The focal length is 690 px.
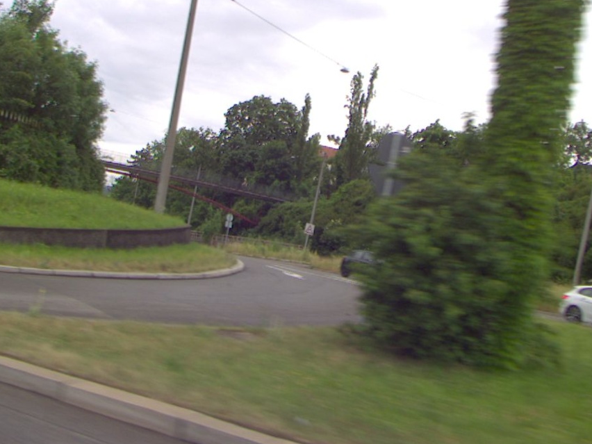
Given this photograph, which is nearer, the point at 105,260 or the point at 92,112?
the point at 105,260

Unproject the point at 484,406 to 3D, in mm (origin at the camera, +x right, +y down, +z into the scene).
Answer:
(1955, 1851, 7218)

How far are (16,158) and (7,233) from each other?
879cm

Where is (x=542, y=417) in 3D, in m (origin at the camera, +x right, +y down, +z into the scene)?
(2.48, 1.91, 7.05)

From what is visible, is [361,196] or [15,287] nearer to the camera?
[15,287]

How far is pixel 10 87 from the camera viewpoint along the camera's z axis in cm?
2787

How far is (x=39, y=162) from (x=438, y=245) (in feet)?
76.0

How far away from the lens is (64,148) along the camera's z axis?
94.0 feet

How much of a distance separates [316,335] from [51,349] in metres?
4.73

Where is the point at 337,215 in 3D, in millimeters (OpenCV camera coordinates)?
(4519, -604, 76949)

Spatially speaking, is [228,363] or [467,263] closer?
[228,363]

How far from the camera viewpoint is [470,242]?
28.8 ft

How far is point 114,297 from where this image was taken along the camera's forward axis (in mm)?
14184

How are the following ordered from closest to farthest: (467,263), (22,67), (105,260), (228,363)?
(228,363)
(467,263)
(105,260)
(22,67)

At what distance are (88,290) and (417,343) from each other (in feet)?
26.5

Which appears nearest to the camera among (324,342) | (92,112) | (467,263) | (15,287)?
(467,263)

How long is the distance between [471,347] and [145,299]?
301 inches

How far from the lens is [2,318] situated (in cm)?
907

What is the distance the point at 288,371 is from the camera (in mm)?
7927

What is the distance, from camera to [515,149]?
9.37 meters

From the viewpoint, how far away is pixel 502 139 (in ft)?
31.1

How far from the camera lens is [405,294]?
9304mm

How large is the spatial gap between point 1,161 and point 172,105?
7.95 m
